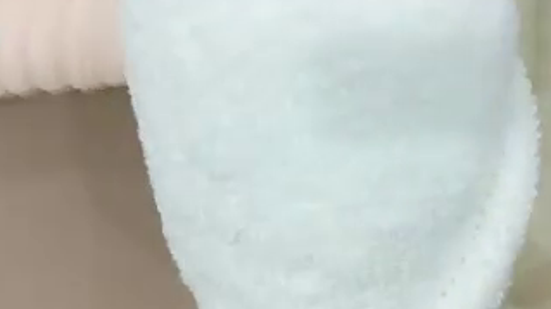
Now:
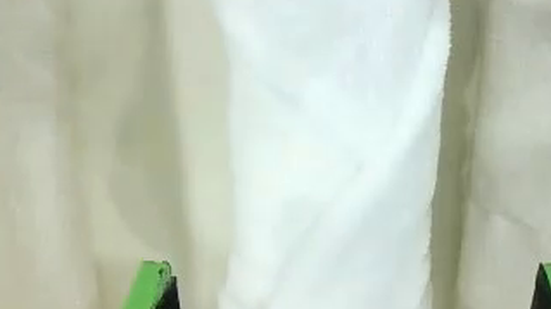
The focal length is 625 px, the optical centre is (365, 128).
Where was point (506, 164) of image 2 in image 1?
[550, 131]
